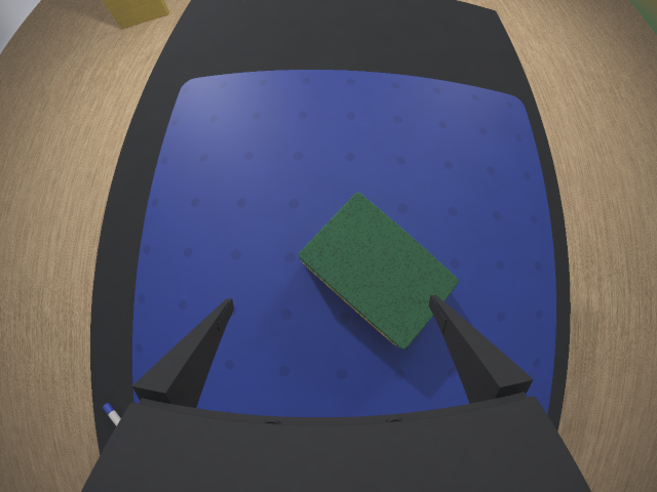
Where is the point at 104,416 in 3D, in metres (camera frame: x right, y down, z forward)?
(-0.248, 0.189, 0.224)

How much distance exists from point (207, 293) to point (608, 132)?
198.0 centimetres

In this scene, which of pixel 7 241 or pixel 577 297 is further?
pixel 7 241

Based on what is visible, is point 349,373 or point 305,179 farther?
point 305,179

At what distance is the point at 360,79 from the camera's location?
296 mm

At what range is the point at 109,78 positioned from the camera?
1.15m

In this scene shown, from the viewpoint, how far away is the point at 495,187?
26.9 cm

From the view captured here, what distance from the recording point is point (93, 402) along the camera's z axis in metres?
0.23

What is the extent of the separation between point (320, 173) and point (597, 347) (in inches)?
54.38

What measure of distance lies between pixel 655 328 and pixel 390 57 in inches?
73.22

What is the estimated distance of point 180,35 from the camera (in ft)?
1.07

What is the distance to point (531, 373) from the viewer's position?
0.756 feet

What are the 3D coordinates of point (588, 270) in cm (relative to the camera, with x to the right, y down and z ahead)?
(109.3, 10.1, 91.2)

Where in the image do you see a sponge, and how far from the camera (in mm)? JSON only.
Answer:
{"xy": [378, 270], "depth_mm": 221}

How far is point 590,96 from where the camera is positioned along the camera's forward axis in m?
1.10

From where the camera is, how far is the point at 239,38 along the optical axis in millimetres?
317

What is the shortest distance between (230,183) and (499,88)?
0.34 meters

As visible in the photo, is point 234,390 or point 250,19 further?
point 250,19
